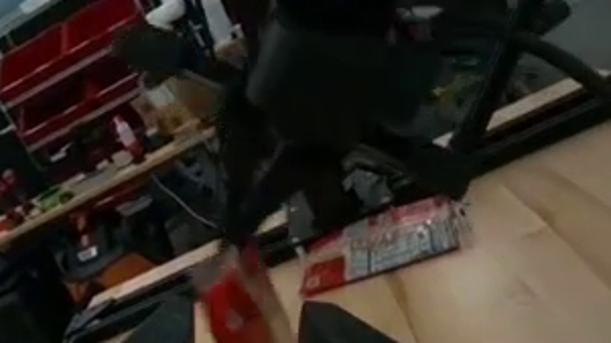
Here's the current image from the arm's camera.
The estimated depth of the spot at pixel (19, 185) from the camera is 3.07 m.
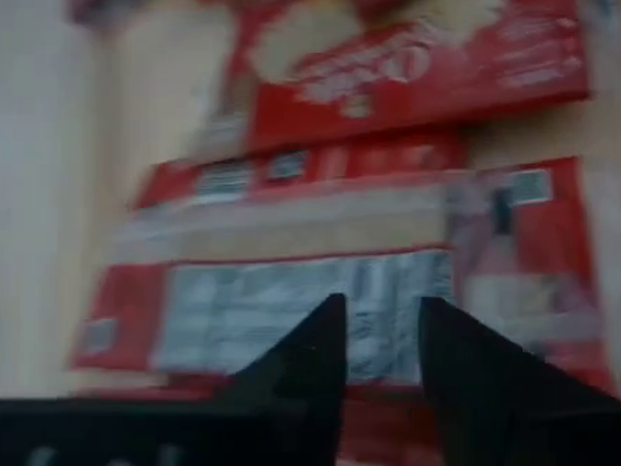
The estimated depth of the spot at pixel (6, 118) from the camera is 0.32 m.
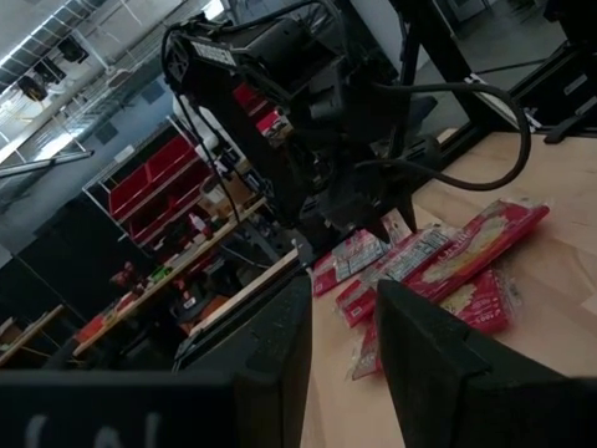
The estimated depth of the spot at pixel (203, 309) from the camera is 2.77 m.
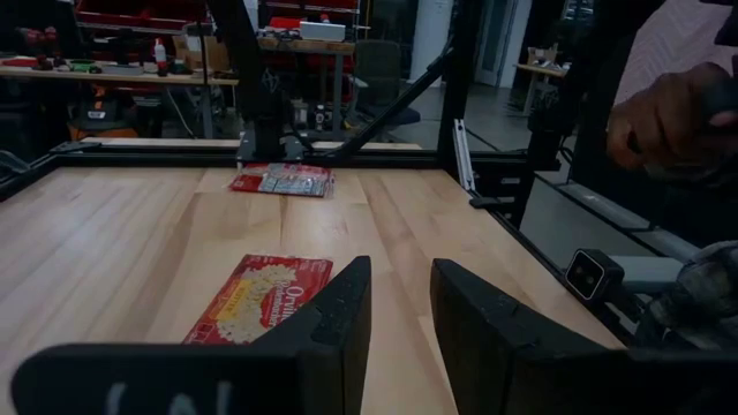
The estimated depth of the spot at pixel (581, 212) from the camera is 2.87 m.
